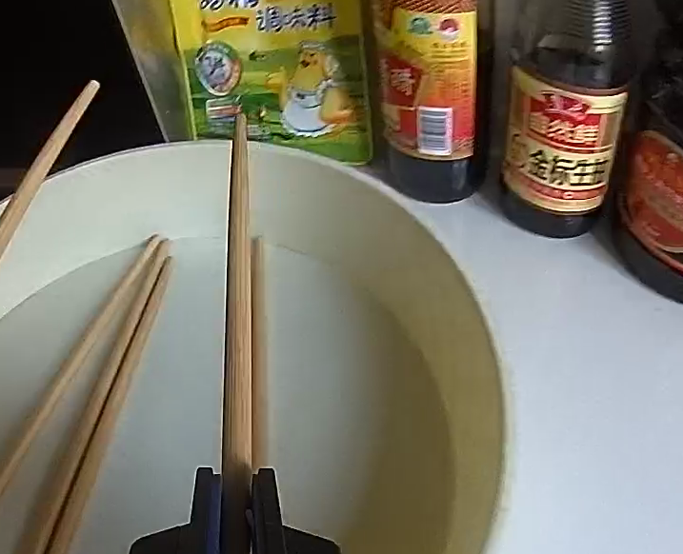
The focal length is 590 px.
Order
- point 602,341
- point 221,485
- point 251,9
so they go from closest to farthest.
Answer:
point 221,485, point 602,341, point 251,9

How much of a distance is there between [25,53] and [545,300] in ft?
1.152

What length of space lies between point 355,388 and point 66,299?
164mm

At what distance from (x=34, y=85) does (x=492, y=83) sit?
0.293m

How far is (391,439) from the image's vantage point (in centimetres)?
22.4

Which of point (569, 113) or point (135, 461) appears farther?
point (569, 113)

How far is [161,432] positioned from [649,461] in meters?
0.220

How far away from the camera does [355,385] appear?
0.241m

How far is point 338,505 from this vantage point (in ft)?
0.677

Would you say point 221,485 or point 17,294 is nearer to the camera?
point 221,485

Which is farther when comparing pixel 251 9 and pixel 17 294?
pixel 251 9

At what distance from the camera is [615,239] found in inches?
12.48

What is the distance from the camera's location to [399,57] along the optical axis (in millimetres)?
285

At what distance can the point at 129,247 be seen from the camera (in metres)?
0.308

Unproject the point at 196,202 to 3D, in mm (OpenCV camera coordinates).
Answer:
(-73, -39, 293)

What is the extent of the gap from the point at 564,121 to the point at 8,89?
35.7cm

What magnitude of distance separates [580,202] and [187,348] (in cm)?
22.1

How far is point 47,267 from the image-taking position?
29.3 cm

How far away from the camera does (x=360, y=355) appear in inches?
9.88

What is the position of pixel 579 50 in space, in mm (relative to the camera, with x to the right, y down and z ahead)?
(116, -109, 249)

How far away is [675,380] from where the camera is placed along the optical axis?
0.851 feet

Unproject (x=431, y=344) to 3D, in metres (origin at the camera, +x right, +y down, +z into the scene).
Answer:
(0.038, 0.027, 0.242)

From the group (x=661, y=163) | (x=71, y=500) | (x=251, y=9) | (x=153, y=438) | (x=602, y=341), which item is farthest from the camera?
(x=251, y=9)
